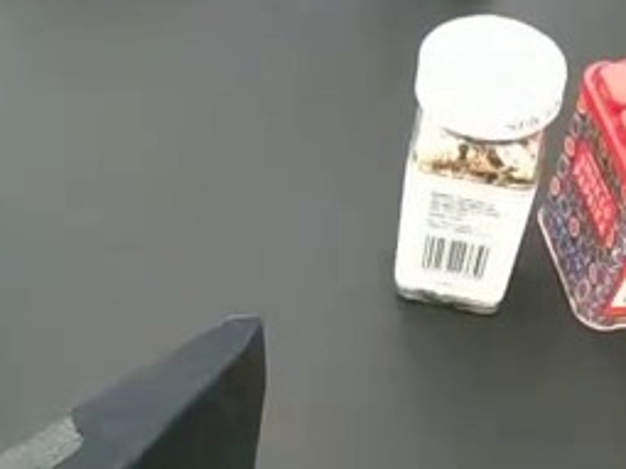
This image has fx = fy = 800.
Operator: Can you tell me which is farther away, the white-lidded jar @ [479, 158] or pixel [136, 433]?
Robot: The white-lidded jar @ [479, 158]
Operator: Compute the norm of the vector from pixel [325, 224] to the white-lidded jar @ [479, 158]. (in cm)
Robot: About 10.6 centimetres
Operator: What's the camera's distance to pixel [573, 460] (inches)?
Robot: About 10.6 inches
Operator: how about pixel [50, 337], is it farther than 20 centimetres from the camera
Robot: Yes
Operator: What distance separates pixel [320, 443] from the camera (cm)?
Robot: About 27.5 centimetres
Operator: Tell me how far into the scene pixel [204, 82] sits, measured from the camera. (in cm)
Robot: About 39.0 centimetres
